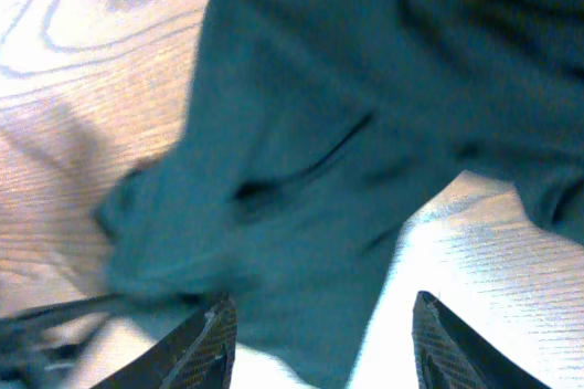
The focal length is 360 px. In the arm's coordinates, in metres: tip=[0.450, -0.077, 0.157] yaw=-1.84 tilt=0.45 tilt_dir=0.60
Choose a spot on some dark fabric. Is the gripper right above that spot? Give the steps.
Dark fabric: at (369, 92)
Going straight down, the gripper lands at: (406, 208)
Gap right in the image ≈ -0.027 m
Gap up in the image ≈ 0.078 m
Image right, in the arm's axes = (cos(yaw), sin(yaw)) = (cos(-1.84), sin(-1.84)) = (-0.266, -0.964)
Image up, in the arm's axes = (-sin(yaw), cos(yaw)) = (0.964, -0.266)
Move = gap right × image right + gap up × image up = -0.027 × (-0.266, -0.964) + 0.078 × (0.964, -0.266) = (0.082, 0.005) m
Goal = tip + move = (0.450, -0.077) + (0.082, 0.005) = (0.532, -0.072) m
Distance to move = √(0.082² + 0.005²) = 0.082 m
Lined up (within 0.02 m)? 0.082 ≥ 0.02, so no
